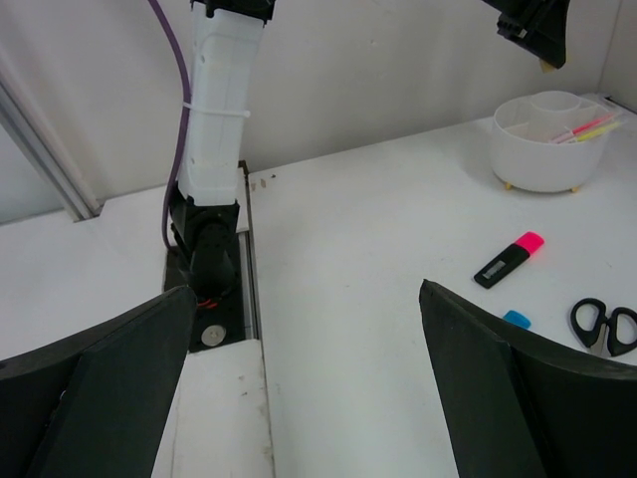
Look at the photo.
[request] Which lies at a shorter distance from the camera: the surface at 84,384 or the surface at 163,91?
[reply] The surface at 84,384.
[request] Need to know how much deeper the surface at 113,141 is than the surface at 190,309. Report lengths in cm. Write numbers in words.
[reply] Fifty-six centimetres.
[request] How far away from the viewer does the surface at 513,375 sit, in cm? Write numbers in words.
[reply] Eight centimetres.
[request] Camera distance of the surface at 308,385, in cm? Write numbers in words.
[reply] Forty-two centimetres.
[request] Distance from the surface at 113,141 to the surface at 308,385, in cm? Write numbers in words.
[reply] Fifty-seven centimetres.
